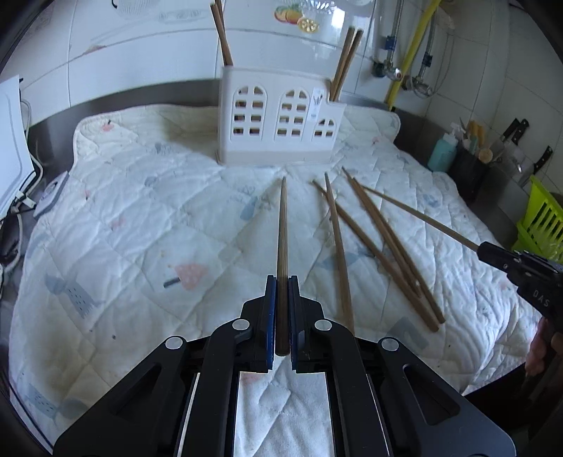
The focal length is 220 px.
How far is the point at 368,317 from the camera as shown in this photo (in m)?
0.157

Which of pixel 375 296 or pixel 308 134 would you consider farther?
pixel 308 134

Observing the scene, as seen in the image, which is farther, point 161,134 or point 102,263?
point 161,134

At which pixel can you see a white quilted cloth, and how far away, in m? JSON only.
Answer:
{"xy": [148, 218], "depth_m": 0.196}

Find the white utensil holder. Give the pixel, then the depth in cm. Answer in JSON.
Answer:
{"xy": [278, 120], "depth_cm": 27.2}

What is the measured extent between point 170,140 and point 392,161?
1.526ft

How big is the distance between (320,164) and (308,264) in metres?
0.206

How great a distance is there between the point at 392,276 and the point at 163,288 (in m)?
0.206

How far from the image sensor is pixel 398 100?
48.4 cm

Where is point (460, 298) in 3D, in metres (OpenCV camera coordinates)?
(0.204, 0.082, 0.177)

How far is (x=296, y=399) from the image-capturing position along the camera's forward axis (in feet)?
0.347

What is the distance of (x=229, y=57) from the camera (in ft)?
0.635

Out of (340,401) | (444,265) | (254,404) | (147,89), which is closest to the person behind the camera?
(340,401)

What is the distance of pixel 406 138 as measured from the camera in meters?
0.563

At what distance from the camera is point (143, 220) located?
19.3 centimetres

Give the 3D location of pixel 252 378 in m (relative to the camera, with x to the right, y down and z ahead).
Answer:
(-0.020, 0.097, 0.113)

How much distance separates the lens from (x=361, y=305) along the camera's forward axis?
0.542ft

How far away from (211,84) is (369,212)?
351 millimetres

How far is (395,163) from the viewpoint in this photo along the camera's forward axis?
42.3 cm
